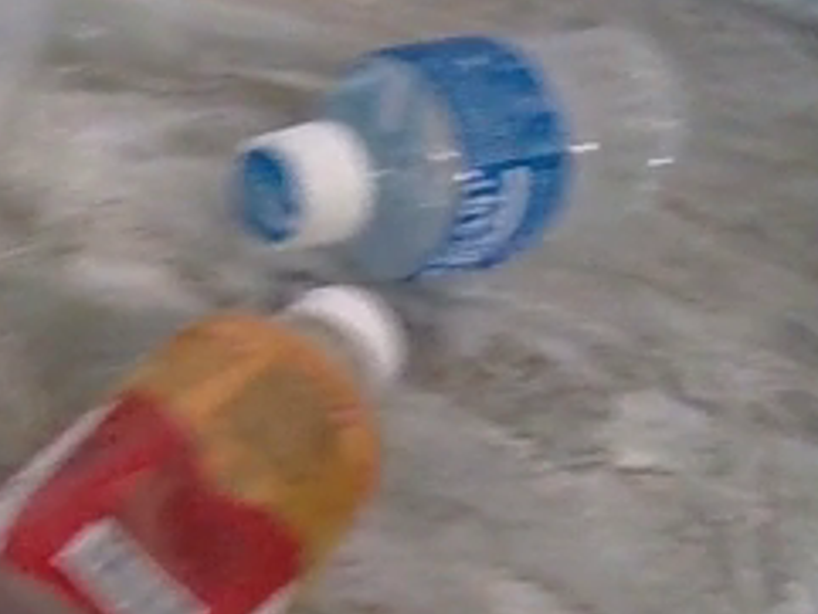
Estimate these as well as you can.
1. the blue-capped bottle at column 446, row 157, width
Report lengths in millimetres. Roughly is fine.
60mm
2. Range to the blue-capped bottle at column 446, row 157 in millimetres? Roughly is fine.
344mm
